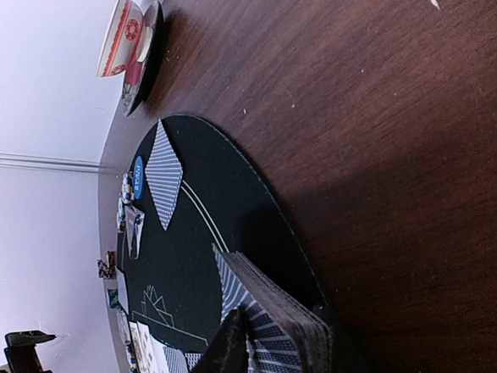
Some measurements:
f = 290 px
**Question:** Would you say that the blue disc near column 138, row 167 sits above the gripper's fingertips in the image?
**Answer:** Yes.

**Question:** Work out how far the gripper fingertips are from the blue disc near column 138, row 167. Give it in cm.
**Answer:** 26.6 centimetres in a straight line.

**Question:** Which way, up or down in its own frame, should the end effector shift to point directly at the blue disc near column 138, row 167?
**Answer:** Go down.

